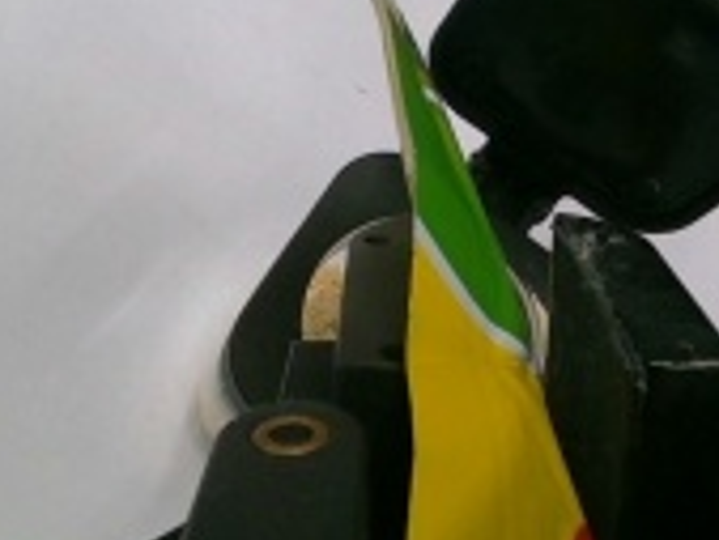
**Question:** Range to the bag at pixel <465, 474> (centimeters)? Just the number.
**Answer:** 8.0

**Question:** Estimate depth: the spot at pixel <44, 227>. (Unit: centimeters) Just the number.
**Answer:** 27.6

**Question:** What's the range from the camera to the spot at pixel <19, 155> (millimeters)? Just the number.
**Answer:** 280

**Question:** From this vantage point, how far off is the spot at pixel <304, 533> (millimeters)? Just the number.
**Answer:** 64

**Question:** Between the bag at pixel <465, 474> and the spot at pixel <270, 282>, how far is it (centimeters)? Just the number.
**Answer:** 13.0

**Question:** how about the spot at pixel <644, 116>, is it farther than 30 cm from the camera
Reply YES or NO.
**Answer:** NO

